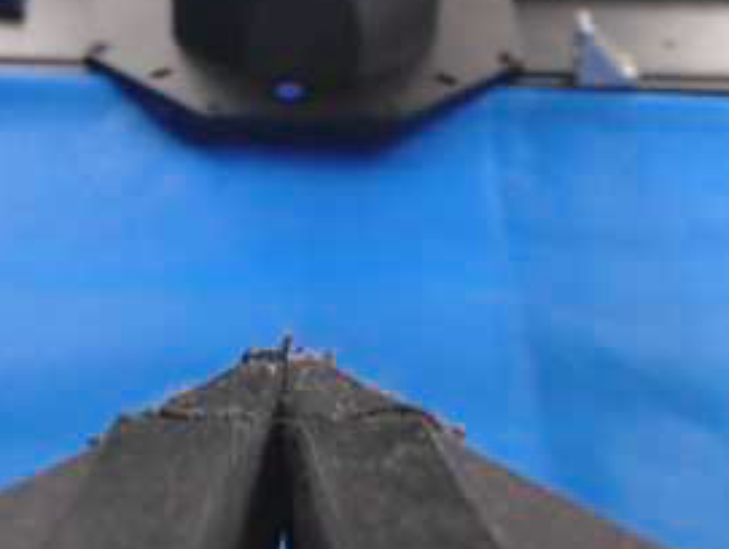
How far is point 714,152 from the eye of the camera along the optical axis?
0.726 m

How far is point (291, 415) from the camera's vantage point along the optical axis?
0.145 meters

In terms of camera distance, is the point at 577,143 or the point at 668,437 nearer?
the point at 668,437

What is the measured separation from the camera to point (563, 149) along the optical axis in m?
0.722

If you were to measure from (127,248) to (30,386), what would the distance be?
90mm

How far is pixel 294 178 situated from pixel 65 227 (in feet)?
0.318

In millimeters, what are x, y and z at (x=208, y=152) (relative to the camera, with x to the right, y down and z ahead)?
(-64, -50, 706)

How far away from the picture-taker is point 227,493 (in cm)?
12.2

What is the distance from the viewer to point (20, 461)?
53.6 centimetres

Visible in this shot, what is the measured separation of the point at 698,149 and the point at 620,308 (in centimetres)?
13.2

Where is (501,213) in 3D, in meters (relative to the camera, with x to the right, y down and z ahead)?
(0.053, -0.024, 0.675)

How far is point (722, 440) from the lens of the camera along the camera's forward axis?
56.1 cm

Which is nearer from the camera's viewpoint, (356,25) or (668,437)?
(668,437)

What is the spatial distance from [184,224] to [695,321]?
19.5 cm

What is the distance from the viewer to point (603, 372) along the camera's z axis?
1.931 ft

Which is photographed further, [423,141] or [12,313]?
[423,141]

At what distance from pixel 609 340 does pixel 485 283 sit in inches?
2.10

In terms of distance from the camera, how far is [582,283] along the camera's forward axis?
63.5 cm

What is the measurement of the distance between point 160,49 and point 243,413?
2.026 feet

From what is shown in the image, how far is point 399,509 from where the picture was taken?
4.51 inches

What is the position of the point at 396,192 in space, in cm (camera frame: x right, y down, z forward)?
(1.3, -3.3, 68.4)
